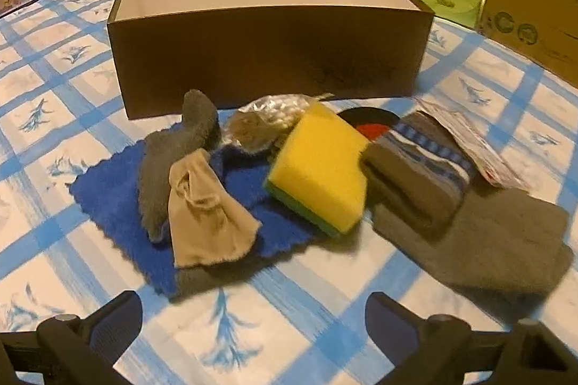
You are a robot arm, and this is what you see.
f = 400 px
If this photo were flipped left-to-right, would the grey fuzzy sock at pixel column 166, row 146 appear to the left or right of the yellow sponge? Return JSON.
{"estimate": "right"}
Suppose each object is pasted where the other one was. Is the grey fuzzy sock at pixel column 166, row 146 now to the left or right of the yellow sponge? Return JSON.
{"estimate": "right"}
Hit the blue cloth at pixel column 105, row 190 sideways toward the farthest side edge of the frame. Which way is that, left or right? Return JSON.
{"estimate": "right"}
